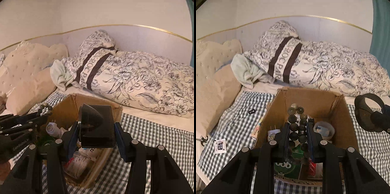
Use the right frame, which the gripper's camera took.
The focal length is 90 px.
need distance the green pack @ <286, 165> to the open cardboard box @ <316, 101>
A. 9.3 in
B. 16.5 in
-> A.
What's the camera's distance to the white roll @ <324, 129>?
A. 12.3 in
B. 6.1 in
-> A.
Work out how far the open cardboard box @ <316, 101> is from the camera's viewpoint.
A. 4.3 in
B. 12.9 in
C. 22.4 in
D. 7.5 in
-> B.
Tell me how far into the scene pixel <237, 126> sits, measured from the camera.
A. 21.5 in
B. 8.4 in
C. 13.4 in
-> C.
I'm wondering how far the checked cloth @ <233, 119> is from the white roll @ <324, 129>.
A. 30.5 in
B. 16.0 in
C. 58.1 in
-> B.
the green pack @ <286, 165> further than 3 in from cam
A. No
B. Yes
-> B.
Which of pixel <305, 52> or the checked cloth @ <233, 119> is the shorter distance from the camera?
A. pixel <305, 52>
B. the checked cloth @ <233, 119>
-> B.
Going by depth from the camera, is pixel <355, 93> the nearer one relative to pixel <351, 128>?
A. No
B. Yes
-> A.
